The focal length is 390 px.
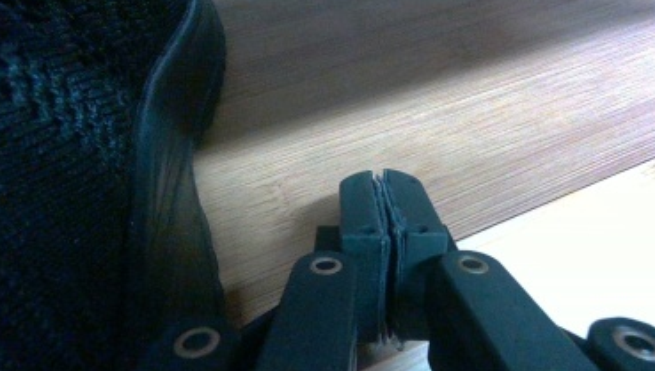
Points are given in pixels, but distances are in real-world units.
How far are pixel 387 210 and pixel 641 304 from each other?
0.258 ft

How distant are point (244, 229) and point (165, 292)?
0.04m

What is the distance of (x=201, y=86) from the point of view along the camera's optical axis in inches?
5.15

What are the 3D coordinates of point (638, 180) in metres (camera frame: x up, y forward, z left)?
(0.002, 0.117, -0.098)

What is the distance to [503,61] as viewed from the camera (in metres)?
0.15

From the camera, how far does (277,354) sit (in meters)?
0.05

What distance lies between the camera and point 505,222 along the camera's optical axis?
0.370ft

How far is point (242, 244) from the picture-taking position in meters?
0.11

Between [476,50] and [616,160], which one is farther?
[476,50]

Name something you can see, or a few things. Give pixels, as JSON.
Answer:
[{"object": "black knit shoe", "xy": [54, 201]}]

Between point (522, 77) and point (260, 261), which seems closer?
point (260, 261)

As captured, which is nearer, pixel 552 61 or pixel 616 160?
pixel 616 160

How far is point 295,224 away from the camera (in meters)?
0.12

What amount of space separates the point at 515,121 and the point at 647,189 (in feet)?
0.15

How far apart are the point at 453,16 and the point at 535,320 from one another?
0.490 feet

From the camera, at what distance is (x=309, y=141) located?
0.440 feet

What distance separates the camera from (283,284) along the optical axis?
107 mm

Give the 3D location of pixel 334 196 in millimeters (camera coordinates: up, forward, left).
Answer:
(-3, 121, -2)
